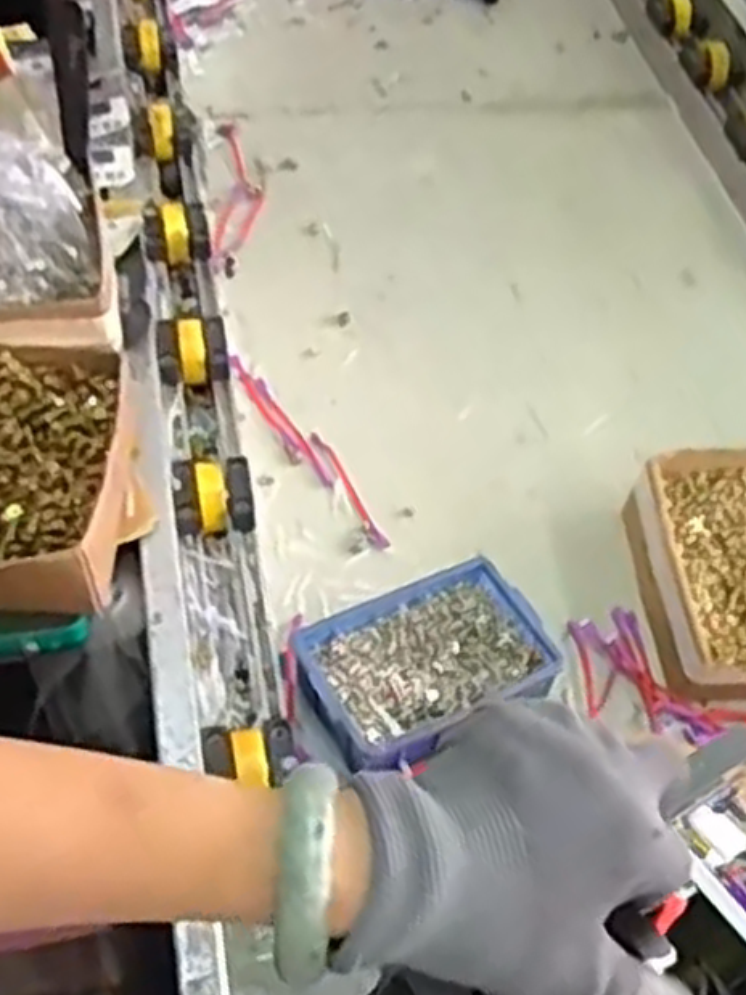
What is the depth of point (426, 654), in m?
0.686
